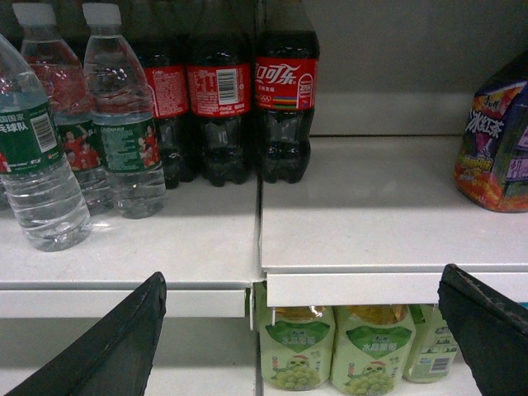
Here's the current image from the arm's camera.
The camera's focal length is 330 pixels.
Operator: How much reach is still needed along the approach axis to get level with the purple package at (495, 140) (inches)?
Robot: 10.9
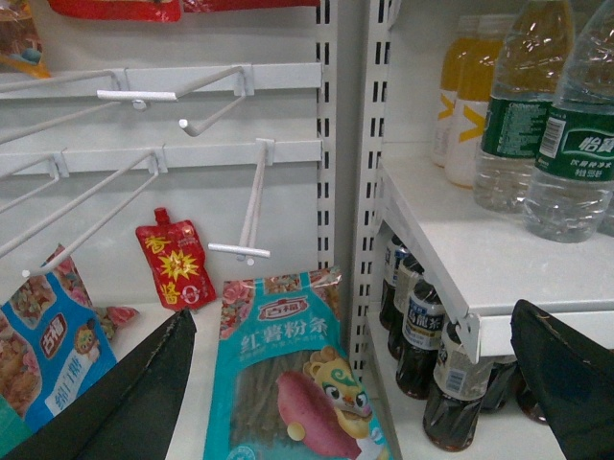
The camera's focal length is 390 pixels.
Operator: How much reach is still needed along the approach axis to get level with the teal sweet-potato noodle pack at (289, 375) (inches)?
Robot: 9.3
